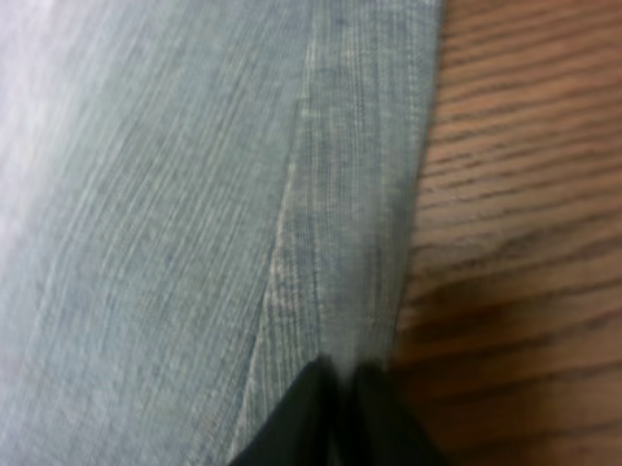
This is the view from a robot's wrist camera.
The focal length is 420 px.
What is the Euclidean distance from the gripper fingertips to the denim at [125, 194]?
0.079 m
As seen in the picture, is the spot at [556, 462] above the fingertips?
no
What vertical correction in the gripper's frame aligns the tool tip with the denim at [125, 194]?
up: 0.031 m
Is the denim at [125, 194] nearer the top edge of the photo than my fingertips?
yes
